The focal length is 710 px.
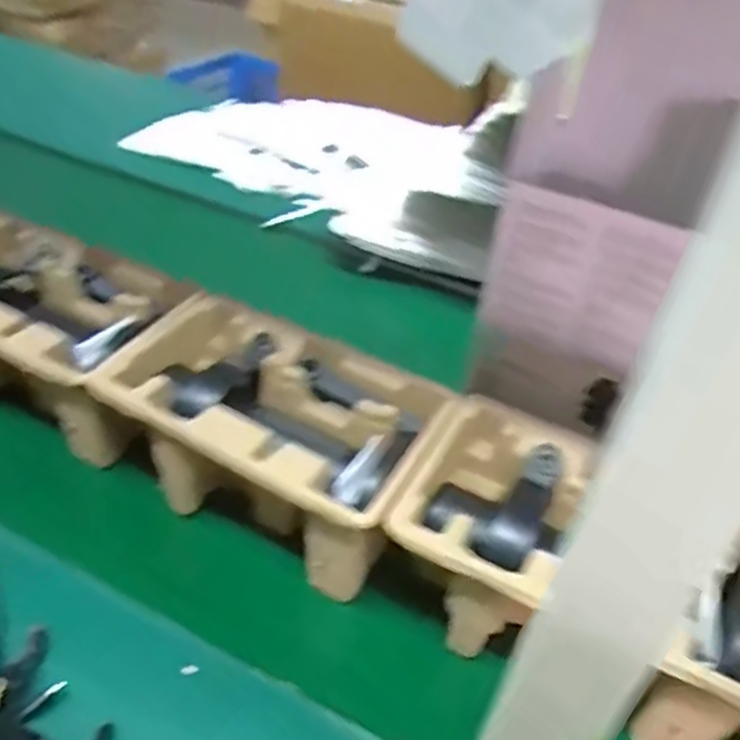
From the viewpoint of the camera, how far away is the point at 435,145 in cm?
103.8

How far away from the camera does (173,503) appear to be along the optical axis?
0.533 meters

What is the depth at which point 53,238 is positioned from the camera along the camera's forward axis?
0.627 metres

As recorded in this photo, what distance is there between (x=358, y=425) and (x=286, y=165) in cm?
58.3

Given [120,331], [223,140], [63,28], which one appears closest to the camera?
[120,331]

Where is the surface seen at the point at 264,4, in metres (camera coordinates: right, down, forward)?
(-0.317, -1.094, 2.138)

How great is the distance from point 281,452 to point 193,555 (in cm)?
16.8

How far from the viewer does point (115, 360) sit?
1.686ft

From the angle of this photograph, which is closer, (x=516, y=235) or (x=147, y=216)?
(x=516, y=235)

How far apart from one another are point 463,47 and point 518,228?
58.9 cm

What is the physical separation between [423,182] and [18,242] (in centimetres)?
56.1

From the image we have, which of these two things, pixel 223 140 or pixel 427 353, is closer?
pixel 223 140

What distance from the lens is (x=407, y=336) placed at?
42.83 inches

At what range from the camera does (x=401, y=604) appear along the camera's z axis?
605mm

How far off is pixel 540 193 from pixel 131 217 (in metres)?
0.823

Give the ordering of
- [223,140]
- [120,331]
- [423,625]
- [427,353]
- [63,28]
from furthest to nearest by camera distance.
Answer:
[63,28] → [427,353] → [223,140] → [423,625] → [120,331]

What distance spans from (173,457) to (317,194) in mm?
586

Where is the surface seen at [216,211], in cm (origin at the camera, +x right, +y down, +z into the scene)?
(-21.5, -22.3, 100.3)

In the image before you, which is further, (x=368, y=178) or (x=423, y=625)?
(x=368, y=178)

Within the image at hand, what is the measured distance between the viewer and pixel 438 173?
3.345ft

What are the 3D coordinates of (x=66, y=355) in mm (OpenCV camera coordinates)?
(-227, -11, 536)

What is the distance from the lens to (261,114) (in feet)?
3.481

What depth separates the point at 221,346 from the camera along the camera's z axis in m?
0.615
